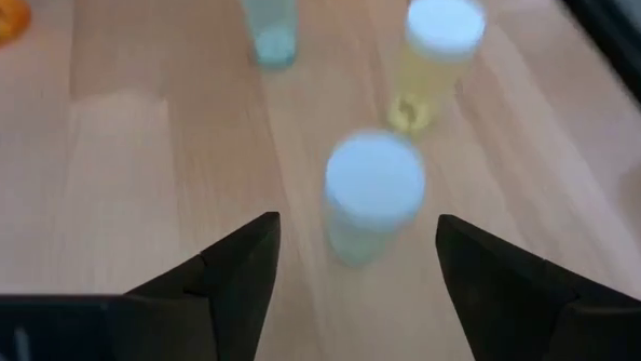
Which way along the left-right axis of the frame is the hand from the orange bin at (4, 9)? Right.
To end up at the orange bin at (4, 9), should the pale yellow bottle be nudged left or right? Left.
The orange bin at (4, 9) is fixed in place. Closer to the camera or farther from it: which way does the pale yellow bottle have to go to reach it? Farther.
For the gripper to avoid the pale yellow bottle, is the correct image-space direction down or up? Down.
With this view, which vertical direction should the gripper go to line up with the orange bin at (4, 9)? Up.
